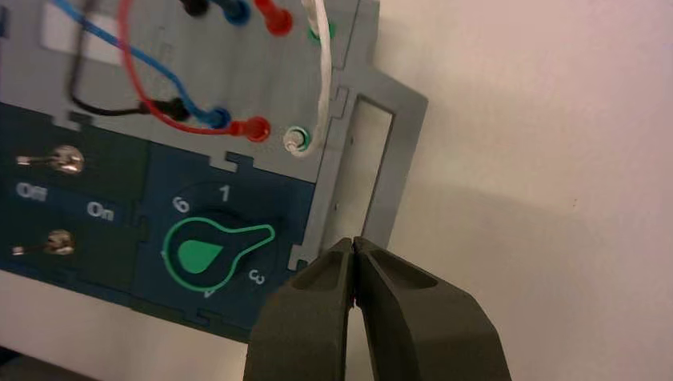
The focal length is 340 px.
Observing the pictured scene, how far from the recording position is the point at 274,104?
18.4cm

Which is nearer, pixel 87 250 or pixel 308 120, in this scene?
pixel 308 120

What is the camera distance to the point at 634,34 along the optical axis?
196 millimetres

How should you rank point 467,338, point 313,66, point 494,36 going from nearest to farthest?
point 467,338
point 313,66
point 494,36

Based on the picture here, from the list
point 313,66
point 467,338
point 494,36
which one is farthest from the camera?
point 494,36

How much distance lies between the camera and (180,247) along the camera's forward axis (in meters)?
0.179

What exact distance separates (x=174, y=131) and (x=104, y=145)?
4.5cm

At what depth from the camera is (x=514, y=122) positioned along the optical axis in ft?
0.685

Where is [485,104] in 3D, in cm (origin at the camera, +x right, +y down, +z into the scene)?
(9.1, -5.3, 20.9)

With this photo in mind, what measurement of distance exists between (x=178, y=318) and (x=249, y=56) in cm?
16.4

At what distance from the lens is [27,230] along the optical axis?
211 mm

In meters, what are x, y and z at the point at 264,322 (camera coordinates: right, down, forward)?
(-0.015, 0.028, 0.071)

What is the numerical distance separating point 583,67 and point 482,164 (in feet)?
0.259

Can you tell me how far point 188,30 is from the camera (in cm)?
18.3

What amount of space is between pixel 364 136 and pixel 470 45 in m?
0.087

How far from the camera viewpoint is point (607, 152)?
204 mm

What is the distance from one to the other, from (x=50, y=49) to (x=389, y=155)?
0.663 ft

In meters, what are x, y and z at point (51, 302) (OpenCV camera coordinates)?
(-0.209, 0.082, 0.243)

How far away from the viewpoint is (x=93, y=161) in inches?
7.83

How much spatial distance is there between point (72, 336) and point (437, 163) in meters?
0.287

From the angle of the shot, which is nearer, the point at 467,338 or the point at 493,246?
the point at 467,338

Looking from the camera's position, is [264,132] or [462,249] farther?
[462,249]

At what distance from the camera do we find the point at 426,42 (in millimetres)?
206
